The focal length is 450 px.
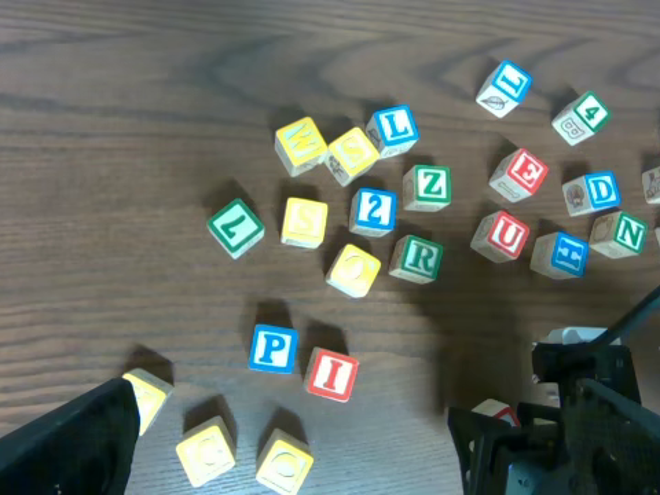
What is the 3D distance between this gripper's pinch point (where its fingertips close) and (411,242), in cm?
25.4

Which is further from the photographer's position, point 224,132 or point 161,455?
point 224,132

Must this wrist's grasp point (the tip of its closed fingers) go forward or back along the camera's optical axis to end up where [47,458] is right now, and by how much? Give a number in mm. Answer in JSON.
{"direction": "back", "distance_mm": 23}

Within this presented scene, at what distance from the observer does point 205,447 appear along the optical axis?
0.295 meters

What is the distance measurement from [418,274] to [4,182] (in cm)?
31.1

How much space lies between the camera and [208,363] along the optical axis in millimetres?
332

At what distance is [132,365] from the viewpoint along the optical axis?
0.324 metres

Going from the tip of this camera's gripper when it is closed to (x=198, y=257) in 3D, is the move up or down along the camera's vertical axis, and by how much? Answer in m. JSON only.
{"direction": "up", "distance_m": 0.026}

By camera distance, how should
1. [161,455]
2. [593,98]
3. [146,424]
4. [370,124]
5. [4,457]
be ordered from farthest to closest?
[593,98] → [370,124] → [161,455] → [146,424] → [4,457]

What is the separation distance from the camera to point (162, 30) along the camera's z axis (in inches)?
14.43

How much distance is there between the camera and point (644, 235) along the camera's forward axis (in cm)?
37.3

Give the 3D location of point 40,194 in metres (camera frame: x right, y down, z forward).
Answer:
(-0.212, -0.039, 0.333)

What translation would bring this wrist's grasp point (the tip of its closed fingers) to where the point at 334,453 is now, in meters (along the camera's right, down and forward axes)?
(0.001, 0.121, 0.241)

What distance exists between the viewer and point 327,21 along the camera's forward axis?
1.283ft

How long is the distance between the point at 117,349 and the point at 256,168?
0.169 meters

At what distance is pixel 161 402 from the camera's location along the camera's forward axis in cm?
29.5

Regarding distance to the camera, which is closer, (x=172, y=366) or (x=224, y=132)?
(x=172, y=366)

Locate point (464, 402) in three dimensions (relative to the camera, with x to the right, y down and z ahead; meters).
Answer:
(0.109, 0.126, 0.357)

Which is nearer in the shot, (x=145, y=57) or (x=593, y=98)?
(x=145, y=57)

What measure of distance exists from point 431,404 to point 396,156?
0.679 ft

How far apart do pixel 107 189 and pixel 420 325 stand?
26.4 cm

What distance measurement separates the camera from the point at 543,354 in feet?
0.851

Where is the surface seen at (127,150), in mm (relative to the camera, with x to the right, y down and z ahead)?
(-155, -74, 347)

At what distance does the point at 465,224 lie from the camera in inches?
15.02

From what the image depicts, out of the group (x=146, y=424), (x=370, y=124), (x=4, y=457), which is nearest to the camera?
(x=4, y=457)

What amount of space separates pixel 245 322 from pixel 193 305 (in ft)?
0.133

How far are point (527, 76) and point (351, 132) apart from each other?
0.168 meters
